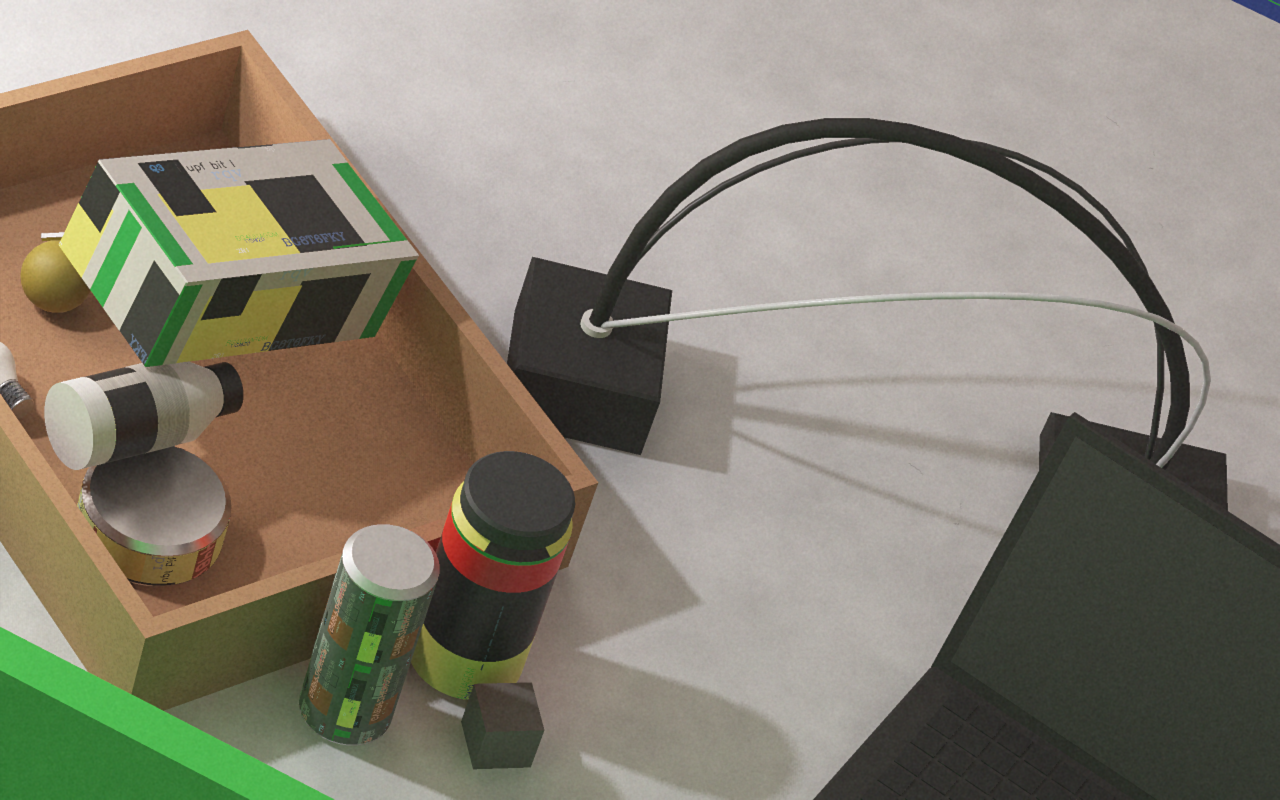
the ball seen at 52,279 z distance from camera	2.44 meters
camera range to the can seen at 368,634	2.24 meters
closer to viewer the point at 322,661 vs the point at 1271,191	the point at 322,661
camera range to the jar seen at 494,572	2.27 meters
